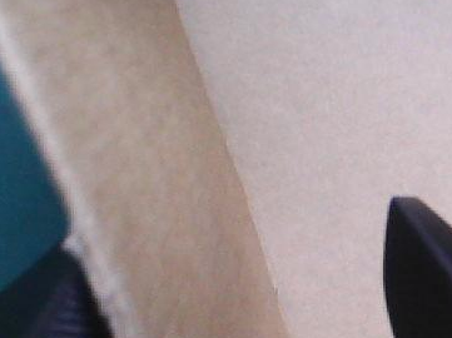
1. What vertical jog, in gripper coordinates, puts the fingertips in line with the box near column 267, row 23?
up 2.4cm
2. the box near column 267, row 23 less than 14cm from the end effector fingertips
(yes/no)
yes
